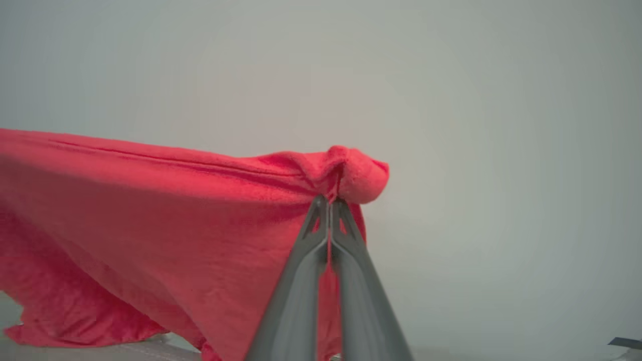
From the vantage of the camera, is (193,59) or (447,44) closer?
(193,59)

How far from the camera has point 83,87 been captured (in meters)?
0.30

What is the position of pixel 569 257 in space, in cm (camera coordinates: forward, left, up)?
(29.2, -30.9, -9.8)

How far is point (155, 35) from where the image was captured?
0.25 m

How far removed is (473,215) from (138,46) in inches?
16.83

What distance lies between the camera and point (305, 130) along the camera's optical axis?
0.887ft

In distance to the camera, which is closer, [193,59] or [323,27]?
[193,59]

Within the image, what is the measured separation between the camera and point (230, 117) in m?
0.28

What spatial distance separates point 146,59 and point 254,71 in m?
0.13

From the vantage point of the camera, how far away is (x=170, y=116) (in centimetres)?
29.4

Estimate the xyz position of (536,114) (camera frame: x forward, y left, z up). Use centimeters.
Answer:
(26.0, -23.5, 7.0)

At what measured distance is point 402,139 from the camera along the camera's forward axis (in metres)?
0.27

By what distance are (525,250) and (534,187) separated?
0.329ft

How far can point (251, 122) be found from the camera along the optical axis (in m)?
0.28

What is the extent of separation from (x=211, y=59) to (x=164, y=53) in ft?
0.18

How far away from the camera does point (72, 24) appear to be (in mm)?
265

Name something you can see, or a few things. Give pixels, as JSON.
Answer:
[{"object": "garment", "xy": [151, 216]}]

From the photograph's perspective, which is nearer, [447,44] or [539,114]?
[539,114]
